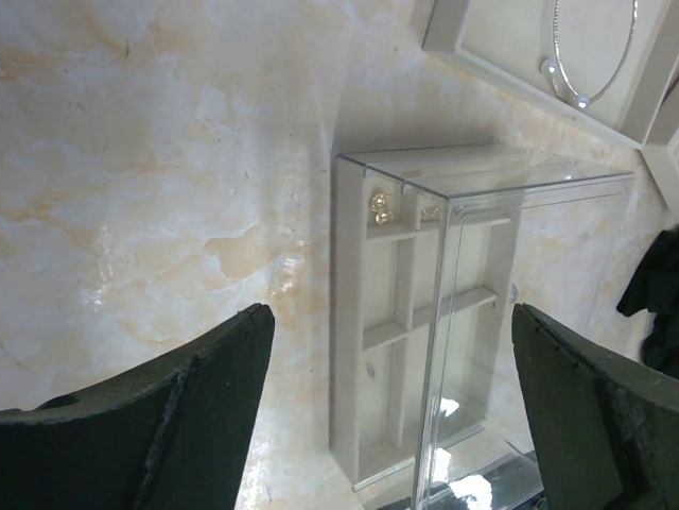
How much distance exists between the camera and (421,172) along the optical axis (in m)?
0.23

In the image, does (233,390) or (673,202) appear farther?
(673,202)

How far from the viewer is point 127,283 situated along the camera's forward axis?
24.0 centimetres

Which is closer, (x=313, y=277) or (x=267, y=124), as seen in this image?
(x=267, y=124)

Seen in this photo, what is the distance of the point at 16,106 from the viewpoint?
196 mm

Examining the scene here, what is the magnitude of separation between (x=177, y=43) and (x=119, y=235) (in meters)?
0.09

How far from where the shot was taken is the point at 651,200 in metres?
0.45

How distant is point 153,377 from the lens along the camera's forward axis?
91 millimetres

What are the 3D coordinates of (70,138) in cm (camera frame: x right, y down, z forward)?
(-11.4, -4.9, 20.7)

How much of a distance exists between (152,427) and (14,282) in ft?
0.59

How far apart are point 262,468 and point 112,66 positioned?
262mm

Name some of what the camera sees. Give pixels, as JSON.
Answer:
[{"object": "thin silver hoop", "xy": [593, 55]}]

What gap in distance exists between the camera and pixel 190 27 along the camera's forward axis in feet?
0.69

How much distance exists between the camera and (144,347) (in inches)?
10.07

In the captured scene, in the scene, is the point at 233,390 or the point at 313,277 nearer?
the point at 233,390

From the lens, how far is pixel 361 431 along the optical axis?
351 millimetres

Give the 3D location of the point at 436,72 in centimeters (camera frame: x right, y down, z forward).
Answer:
(6.0, -11.2, 27.8)

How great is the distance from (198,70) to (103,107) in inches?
1.74
